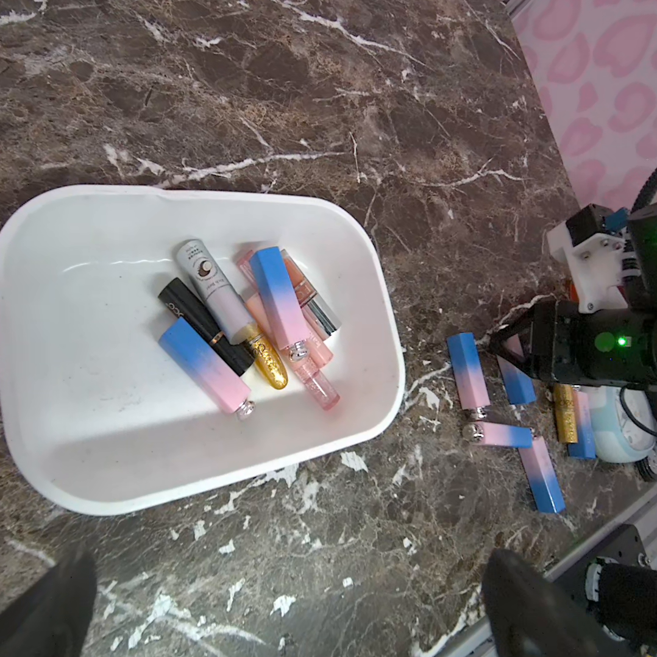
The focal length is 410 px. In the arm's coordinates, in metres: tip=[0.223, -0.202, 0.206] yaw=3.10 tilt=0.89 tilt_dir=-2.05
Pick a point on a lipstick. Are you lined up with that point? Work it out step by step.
Lipstick: pixel (183, 345)
Where the gripper would land, going straight down: (147, 511)
Gap right in the picture ≈ 0.010 m
Gap up in the picture ≈ 0.098 m
Picture right, in the arm's axes = (cos(yaw), sin(yaw)) = (cos(3.10), sin(3.10)) = (-0.999, 0.042)
Picture up, in the arm's axes = (-sin(yaw), cos(yaw)) = (-0.042, -0.999)
Move = gap right × picture right + gap up × picture up = 0.010 × (-0.999, 0.042) + 0.098 × (-0.042, -0.999) = (-0.014, -0.097) m
Goal = tip + move = (0.223, -0.202) + (-0.014, -0.097) = (0.209, -0.299) m
Distance to move = √((-0.014)² + (-0.097)²) = 0.098 m
Lined up (within 0.02 m)? 0.098 ≥ 0.02, so no
